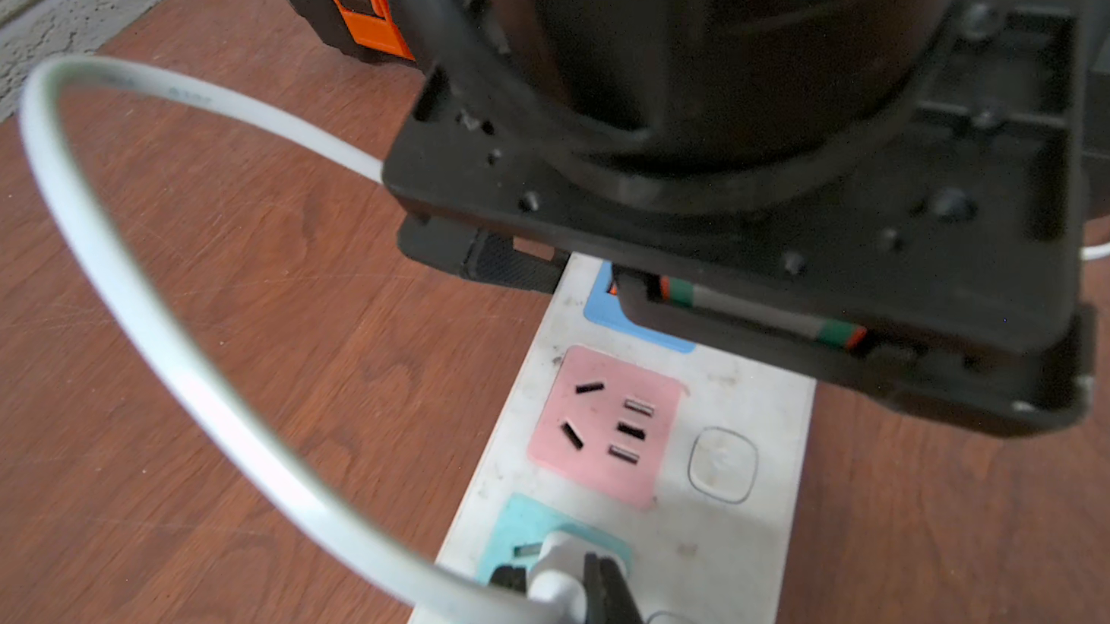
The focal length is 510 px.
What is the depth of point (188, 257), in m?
0.237
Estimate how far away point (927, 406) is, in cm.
7.6
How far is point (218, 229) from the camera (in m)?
0.242
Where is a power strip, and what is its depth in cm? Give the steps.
Location: (702, 546)
Endpoints: (491, 438), (783, 569)
Apparent span = √((783 - 491)² + (569 - 438)²) = 320 px
True span ≈ 7.8 cm
Depth = focal length × true span / apparent span = 510 × 7.8 / 320 = 12.4 cm
